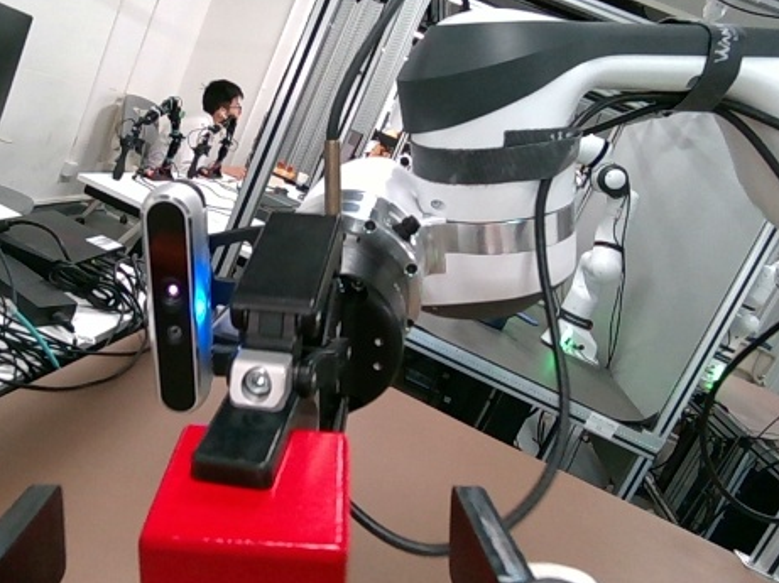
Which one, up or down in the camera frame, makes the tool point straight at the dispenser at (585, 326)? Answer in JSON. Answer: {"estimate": null}
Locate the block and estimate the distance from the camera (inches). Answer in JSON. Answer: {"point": [245, 558], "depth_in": 7}
